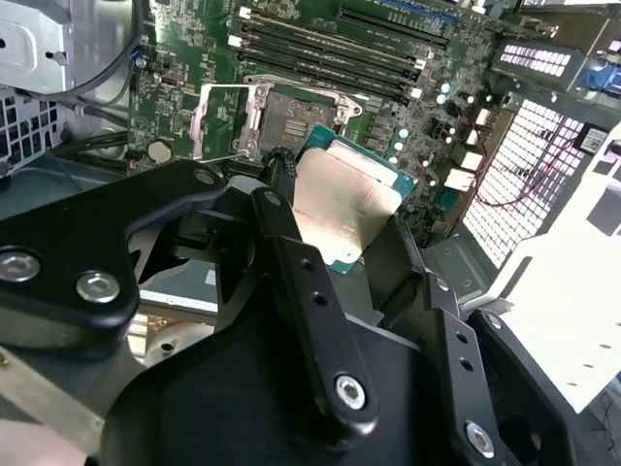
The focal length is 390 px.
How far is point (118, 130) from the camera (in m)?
0.354
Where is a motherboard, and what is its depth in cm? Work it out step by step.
Pixel: (240, 78)
Opposite edges: (143, 52), (469, 130)
Size in the image = sqrt((469 - 143)**2 + (130 - 52)**2) = 335 px
Physical size ~ 28.1 cm
Distance = focal length * physical size / size in the image = 390 * 28.1 / 335 = 32.7 cm
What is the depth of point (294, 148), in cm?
34.6
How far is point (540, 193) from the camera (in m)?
0.249
